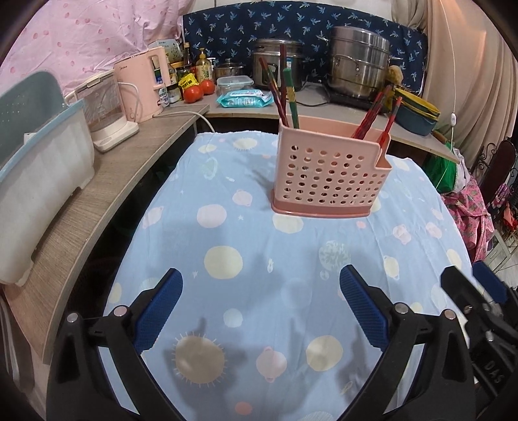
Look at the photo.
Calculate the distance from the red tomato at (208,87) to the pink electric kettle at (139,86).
Close to 37.1 centimetres.
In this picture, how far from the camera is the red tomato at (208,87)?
Estimated at 75.2 centimetres.
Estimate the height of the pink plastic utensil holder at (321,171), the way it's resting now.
Its top is 14.2 centimetres up.
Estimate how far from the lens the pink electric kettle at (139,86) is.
I'd estimate 45.5 centimetres.
